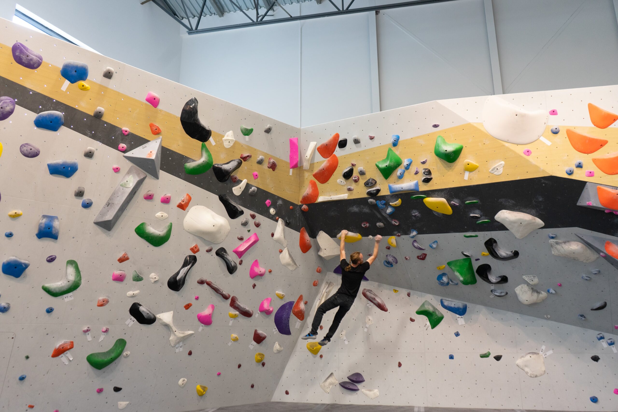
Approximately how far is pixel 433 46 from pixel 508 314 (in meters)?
4.67

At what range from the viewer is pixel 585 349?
4242 mm

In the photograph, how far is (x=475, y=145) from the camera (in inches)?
148

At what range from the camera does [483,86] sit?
254 inches

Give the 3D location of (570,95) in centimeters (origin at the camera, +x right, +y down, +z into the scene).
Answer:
(232, -98, 341)

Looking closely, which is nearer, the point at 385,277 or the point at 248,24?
the point at 385,277

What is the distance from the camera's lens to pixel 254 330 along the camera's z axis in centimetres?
440

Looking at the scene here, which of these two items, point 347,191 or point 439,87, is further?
point 439,87

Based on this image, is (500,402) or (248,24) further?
(248,24)

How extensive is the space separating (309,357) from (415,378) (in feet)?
4.34

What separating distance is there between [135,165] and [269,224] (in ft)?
5.32

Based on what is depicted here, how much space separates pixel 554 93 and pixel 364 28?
446cm

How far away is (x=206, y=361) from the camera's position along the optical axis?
3.97 metres

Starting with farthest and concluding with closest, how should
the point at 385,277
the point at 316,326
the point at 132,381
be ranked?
the point at 385,277
the point at 316,326
the point at 132,381

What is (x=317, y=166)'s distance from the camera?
15.6 ft

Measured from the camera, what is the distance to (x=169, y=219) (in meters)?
3.64

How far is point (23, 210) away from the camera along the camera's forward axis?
286cm

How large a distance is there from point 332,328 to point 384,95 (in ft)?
14.3

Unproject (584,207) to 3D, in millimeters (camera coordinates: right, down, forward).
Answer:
(2477, 10, 3451)

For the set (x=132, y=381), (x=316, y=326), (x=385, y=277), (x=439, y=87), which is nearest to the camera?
(x=132, y=381)

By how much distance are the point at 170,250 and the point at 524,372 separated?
4093 mm

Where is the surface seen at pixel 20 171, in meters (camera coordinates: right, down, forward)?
(-2.14, -0.26, 2.86)

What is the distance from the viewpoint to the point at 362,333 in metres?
4.95
